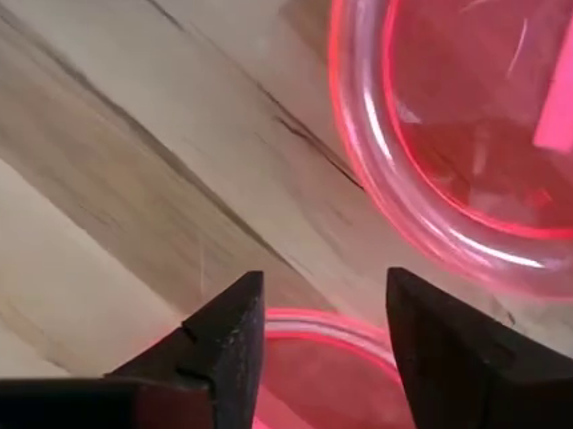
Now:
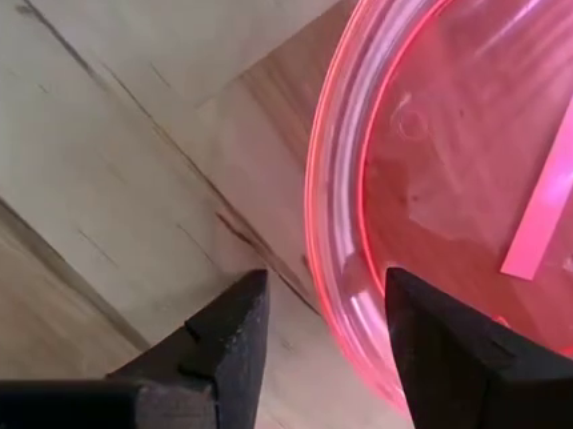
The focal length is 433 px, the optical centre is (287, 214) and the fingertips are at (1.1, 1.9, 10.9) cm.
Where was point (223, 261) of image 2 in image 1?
[286, 153]
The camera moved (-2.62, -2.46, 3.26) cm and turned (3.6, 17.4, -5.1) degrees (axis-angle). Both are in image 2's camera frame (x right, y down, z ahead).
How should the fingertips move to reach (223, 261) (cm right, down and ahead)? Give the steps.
Match in image 1: (286, 153)
Lens distortion: small
With the camera's turn undone = (286, 153) rotated by (-3.6, -17.4, 5.1) degrees = (155, 173)
Disparity in y = 173 − 261 = -88 px
Pixels from centre = 173 − 214 = -41 px
Depth = (focal length × move down − pixels from centre × move ahead) / disparity = (433 × (-2.46) − (-41) × 3.26) / (-88) = (-1065.18 − (-133.66)) / (-88) = -931.52 / (-88) = 10.6 cm
Right of the camera = (x − centre x) × depth / focal length = (223 − 287) × 10.6 / 433 = -1.6 cm
Down from the camera = (y − centre y) × depth / focal length = (261 − 214) × 10.6 / 433 = 1.2 cm
From the fingertips = (right, down, depth) − fingertips = (-1.6, 1.2, 10.6) − (1.1, 1.9, 10.9) = (-2.7, -0.7, -0.3) cm
Is that point where the fingertips would close? maybe
